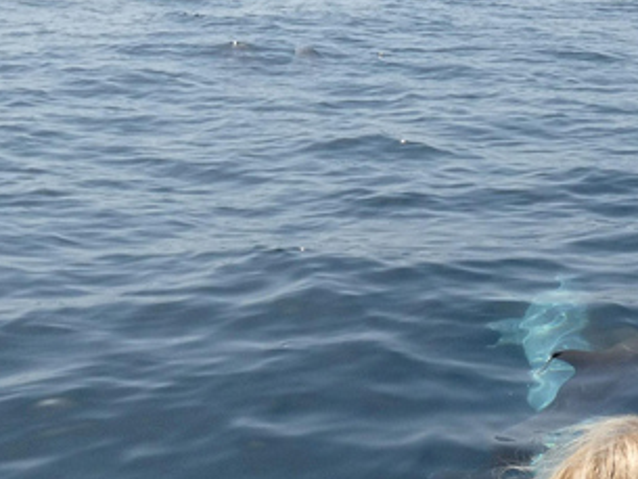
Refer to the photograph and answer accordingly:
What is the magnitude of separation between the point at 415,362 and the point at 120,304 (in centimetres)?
278

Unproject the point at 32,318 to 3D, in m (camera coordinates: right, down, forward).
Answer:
(-2.25, 0.64, 10.92)

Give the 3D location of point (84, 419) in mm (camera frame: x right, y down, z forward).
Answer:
(-1530, 1184, 8977)

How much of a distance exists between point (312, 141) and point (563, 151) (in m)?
3.47

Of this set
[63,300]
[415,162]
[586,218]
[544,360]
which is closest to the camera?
[544,360]

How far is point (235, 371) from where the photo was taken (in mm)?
9753

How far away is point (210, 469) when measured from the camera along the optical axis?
8247mm

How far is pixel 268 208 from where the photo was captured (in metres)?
14.5

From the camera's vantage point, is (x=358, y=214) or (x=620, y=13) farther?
(x=620, y=13)

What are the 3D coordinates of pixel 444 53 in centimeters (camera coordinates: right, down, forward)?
(240, -354, 2595)

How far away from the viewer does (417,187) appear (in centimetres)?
1530

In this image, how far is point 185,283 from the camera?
11.9 meters

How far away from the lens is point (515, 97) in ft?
68.9

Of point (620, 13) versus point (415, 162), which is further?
point (620, 13)

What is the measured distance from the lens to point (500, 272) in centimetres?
1187

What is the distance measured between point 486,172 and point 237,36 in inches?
542

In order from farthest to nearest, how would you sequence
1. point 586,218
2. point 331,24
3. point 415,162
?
1. point 331,24
2. point 415,162
3. point 586,218

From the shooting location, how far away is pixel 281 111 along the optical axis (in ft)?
67.2

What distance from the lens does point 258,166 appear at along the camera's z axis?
54.7 feet

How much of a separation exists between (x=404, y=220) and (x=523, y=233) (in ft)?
4.40

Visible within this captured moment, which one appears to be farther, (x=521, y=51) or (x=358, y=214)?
(x=521, y=51)

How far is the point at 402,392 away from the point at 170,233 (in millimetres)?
4937

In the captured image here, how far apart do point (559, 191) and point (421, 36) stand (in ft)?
46.8
